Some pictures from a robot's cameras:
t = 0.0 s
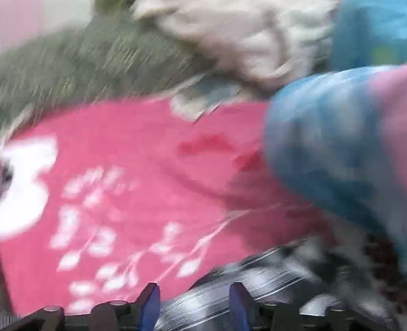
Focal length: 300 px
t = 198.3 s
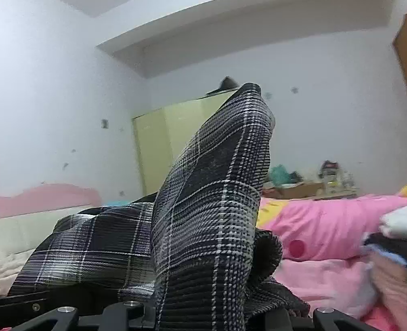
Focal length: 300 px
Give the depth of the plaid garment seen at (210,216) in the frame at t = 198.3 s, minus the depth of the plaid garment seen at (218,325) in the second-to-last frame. -7 centimeters.
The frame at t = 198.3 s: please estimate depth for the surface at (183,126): About 252 centimeters.
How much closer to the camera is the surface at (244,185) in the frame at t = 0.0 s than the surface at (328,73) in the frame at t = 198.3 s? 214 centimeters.
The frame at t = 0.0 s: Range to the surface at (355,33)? About 31 centimeters.
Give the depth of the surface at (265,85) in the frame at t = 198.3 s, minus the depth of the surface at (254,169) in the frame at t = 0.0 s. 233 centimeters.
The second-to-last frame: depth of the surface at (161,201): About 27 centimeters.
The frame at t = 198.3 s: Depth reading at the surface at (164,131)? About 256 centimeters.
